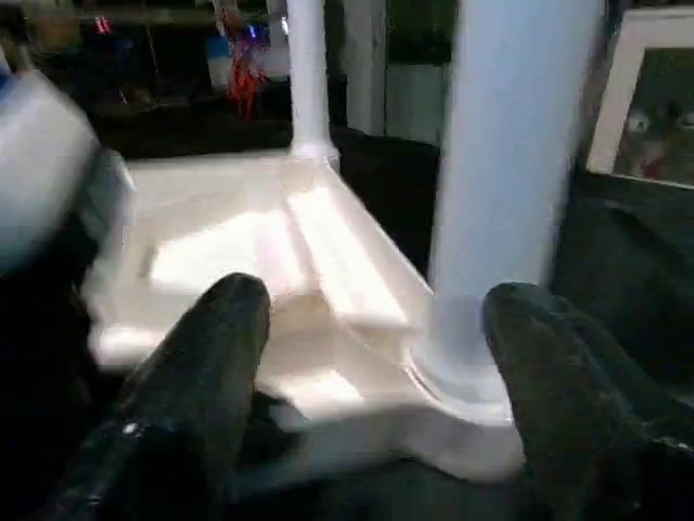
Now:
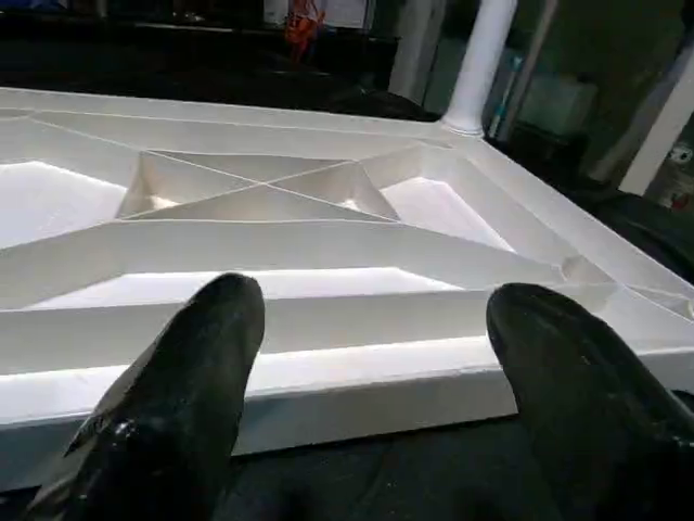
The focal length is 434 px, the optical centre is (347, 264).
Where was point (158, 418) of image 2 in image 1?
on the gripper
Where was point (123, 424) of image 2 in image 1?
on the gripper
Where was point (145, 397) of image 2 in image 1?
on the gripper
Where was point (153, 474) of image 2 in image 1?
on the gripper
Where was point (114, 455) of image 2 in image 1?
on the gripper
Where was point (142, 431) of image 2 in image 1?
on the gripper
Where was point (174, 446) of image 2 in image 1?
on the gripper
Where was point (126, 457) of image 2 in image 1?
on the gripper
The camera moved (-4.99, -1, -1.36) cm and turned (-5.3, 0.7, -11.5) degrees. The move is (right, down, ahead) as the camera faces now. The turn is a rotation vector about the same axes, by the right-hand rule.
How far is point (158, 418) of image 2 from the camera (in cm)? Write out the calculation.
Match in image 1: it moves with the camera, so can't triangulate
Estimated depth ≈ 6.0 cm
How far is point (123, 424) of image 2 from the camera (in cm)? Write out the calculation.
Match in image 1: it moves with the camera, so can't triangulate
Estimated depth ≈ 5.7 cm
